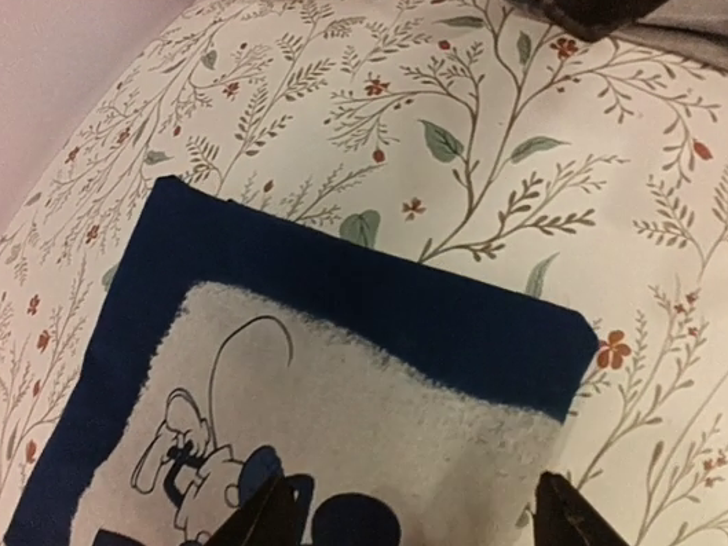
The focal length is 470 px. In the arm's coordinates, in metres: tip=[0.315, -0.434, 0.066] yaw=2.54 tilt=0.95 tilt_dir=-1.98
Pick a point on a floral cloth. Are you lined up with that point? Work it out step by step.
Floral cloth: at (619, 182)
Going straight down, the gripper lands at: (451, 492)
Gap right in the image ≈ 0.072 m
Gap up in the image ≈ 0.115 m
Image right, in the arm's axes = (cos(yaw), sin(yaw)) = (cos(2.54), sin(2.54)) = (-0.824, 0.566)
Image up, in the arm's axes = (-sin(yaw), cos(yaw)) = (-0.566, -0.824)
Move = gap right × image right + gap up × image up = 0.072 × (-0.824, 0.566) + 0.115 × (-0.566, -0.824) = (-0.124, -0.054) m
Goal = tip + move = (0.315, -0.434) + (-0.124, -0.054) = (0.191, -0.488) m
Length of the move = √((-0.124)² + (-0.054)²) = 0.135 m
Lined up (within 0.02 m)? 0.135 ≥ 0.02, so no
